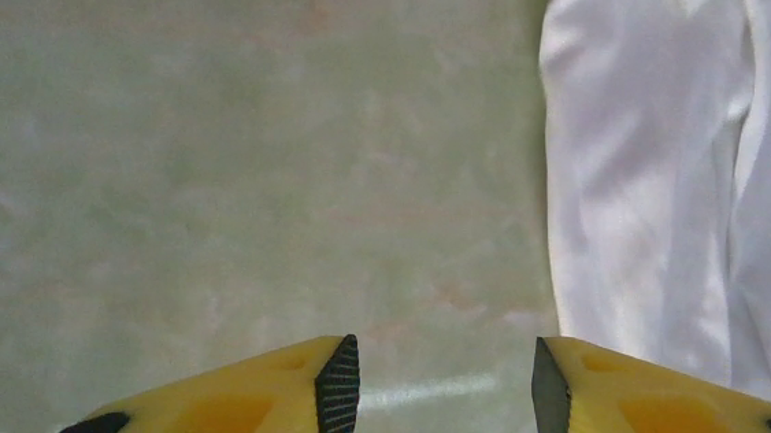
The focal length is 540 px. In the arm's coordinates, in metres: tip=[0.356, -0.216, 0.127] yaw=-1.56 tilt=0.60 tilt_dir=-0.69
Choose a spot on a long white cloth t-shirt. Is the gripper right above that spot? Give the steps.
Long white cloth t-shirt: at (685, 107)
Where the gripper would land: (324, 223)
Error right in the picture ≈ 0.158 m
Error up in the picture ≈ 0.044 m
Picture right, in the arm's axes = (cos(yaw), sin(yaw)) = (cos(-1.56), sin(-1.56)) = (0.011, -1.000)
Picture up, in the arm's axes = (-sin(yaw), cos(yaw)) = (1.000, 0.011)
Move = error right × picture right + error up × picture up = 0.158 × (0.011, -1.000) + 0.044 × (1.000, 0.011) = (0.046, -0.158) m
Target = tip + move = (0.356, -0.216) + (0.046, -0.158) = (0.402, -0.374) m
Distance to move = √(0.046² + (-0.158)²) = 0.165 m
Lined up (within 0.02 m)? 0.165 ≥ 0.02, so no
